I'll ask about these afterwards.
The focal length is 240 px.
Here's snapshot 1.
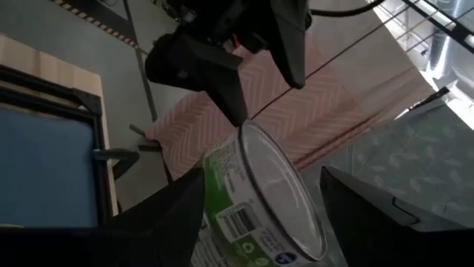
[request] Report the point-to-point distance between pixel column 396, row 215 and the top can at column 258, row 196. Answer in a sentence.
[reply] The top can at column 258, row 196 lies at a distance from pixel column 396, row 215 of about 5.8 centimeters.
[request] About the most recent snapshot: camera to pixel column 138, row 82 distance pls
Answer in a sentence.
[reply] From where the picture was taken, pixel column 138, row 82 is about 225.5 centimeters away.
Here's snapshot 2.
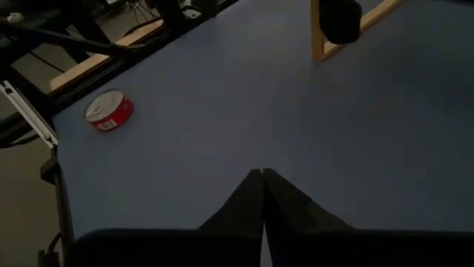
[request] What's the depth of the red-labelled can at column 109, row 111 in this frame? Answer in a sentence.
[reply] The estimated depth of the red-labelled can at column 109, row 111 from the camera is 44.0 centimeters.
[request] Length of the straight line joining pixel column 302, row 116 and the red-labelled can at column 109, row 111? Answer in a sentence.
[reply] Taking depth into account, pixel column 302, row 116 and the red-labelled can at column 109, row 111 are 34.2 centimeters apart.
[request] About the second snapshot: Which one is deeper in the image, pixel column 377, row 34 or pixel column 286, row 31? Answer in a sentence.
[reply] Between pixel column 286, row 31 and pixel column 377, row 34, the object deeper in the scene is pixel column 286, row 31.
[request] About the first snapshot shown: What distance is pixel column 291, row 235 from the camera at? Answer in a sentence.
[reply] The picture puts pixel column 291, row 235 at a depth of 10.9 centimeters.
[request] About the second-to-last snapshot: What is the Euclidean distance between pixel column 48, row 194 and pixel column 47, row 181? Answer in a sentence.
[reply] From pixel column 48, row 194 to pixel column 47, row 181 it is 2.3 centimeters.
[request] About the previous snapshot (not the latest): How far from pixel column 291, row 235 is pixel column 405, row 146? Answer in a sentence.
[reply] The vector from pixel column 405, row 146 to pixel column 291, row 235 has a length of 150.5 centimeters.
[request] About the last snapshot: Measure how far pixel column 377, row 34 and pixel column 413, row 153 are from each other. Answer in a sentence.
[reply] The vector from pixel column 377, row 34 to pixel column 413, row 153 has a length of 24.1 centimeters.
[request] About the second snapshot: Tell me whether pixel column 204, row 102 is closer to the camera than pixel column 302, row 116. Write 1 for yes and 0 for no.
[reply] 0
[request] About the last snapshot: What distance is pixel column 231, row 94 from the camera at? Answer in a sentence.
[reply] The range from the camera to pixel column 231, row 94 is 42.5 centimeters.
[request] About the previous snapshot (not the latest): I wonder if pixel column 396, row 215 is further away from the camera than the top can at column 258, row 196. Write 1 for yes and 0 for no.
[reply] 0
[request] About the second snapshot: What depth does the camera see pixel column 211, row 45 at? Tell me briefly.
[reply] The depth at pixel column 211, row 45 is 53.8 centimeters.
